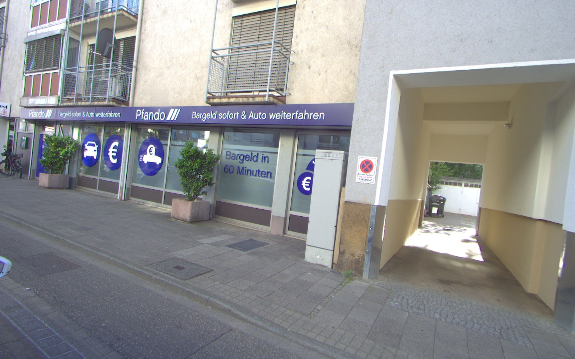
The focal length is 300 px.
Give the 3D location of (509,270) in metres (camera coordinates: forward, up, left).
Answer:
(6.44, -1.74, -4.82)

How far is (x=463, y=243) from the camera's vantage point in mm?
9827

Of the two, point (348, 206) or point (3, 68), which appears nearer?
point (348, 206)

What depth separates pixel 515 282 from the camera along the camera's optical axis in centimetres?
551

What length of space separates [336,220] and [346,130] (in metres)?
2.16

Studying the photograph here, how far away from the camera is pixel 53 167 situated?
34.9 ft

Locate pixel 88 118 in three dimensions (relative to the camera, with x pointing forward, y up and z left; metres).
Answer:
(9.99, 2.24, 6.76)

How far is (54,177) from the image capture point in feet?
34.7

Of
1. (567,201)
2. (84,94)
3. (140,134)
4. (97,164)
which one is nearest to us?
(567,201)

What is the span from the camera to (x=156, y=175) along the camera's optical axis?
9.09m

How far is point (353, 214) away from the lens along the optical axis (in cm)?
466

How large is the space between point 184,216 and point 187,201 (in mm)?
340

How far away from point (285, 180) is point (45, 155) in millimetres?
9373

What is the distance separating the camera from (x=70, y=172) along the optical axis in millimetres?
11295

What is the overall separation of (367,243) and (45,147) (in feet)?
46.6

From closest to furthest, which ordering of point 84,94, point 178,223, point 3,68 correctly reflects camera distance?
1. point 178,223
2. point 84,94
3. point 3,68

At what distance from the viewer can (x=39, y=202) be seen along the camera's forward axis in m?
7.86

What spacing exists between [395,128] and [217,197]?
16.5 feet

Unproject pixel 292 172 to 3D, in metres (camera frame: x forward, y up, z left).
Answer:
(6.92, 0.33, -0.08)

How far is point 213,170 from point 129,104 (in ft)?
14.0

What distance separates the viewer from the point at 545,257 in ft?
15.8

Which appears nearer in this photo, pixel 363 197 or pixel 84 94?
pixel 363 197

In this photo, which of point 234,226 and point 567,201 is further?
point 234,226
